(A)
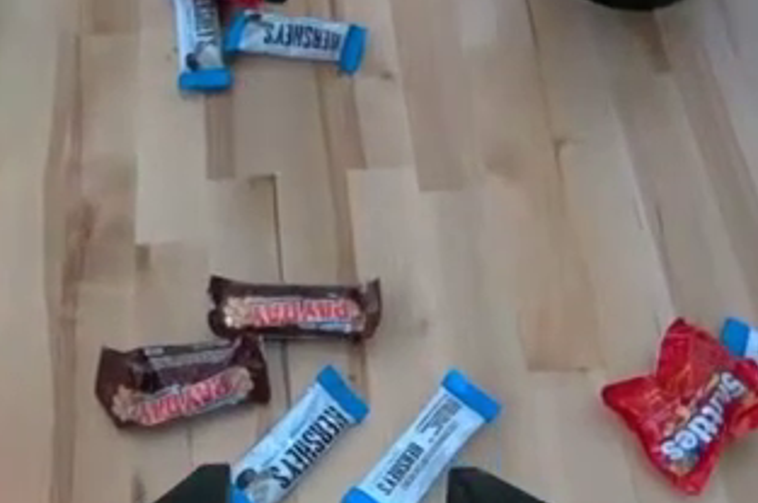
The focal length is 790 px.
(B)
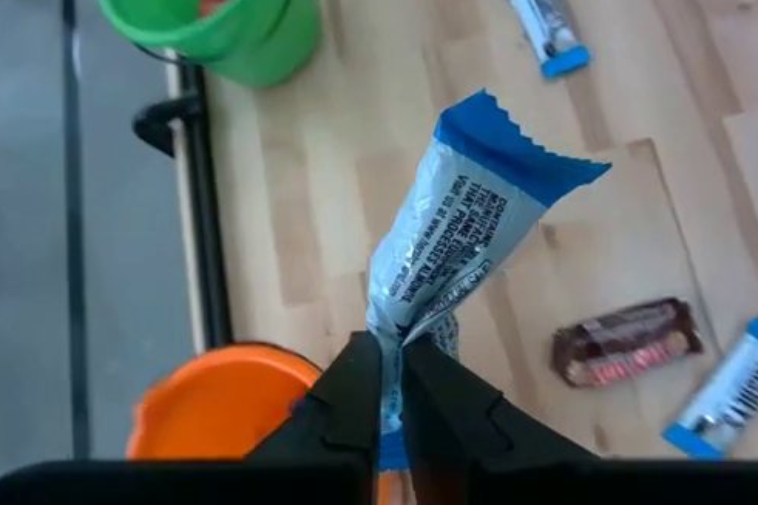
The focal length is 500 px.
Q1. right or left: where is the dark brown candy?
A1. right

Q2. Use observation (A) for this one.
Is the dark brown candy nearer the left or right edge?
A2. left

